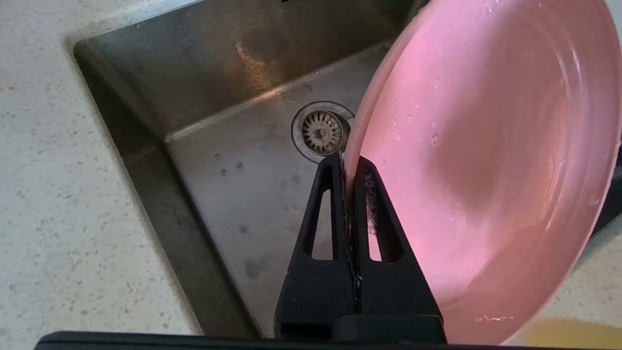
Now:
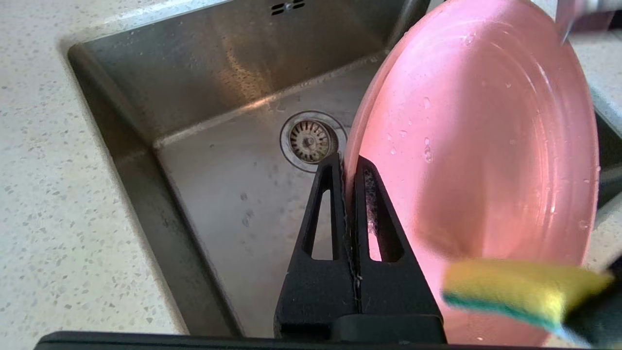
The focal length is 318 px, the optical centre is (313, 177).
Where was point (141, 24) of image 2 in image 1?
[146, 16]
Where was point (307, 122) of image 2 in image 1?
[319, 113]
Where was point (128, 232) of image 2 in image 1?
[141, 235]
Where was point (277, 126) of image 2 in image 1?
[289, 117]
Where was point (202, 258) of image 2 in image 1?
[216, 254]
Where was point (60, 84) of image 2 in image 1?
[67, 83]
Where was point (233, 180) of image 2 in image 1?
[245, 174]
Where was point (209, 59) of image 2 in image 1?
[217, 50]
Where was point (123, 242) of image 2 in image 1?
[136, 247]
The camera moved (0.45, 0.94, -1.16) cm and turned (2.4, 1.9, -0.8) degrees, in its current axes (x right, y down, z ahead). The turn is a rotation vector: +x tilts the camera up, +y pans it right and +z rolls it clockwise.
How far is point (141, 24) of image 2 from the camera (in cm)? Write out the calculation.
Same point in image 1: (146, 16)
Lens distortion: small
Corrected for the turn = (146, 16) rotated by (-2.4, -1.9, 0.8) degrees = (138, 27)
Parallax in x = 138 - 141 = -3 px, too small to triangulate
Depth by eye ≈ 31.5 cm
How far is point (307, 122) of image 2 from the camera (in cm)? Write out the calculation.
Same point in image 1: (319, 113)
Lens distortion: small
Corrected for the turn = (319, 113) rotated by (-2.4, -1.9, 0.8) degrees = (309, 127)
Parallax in y = 127 - 122 = 5 px, too small to triangulate
Depth by eye ≈ 53.6 cm
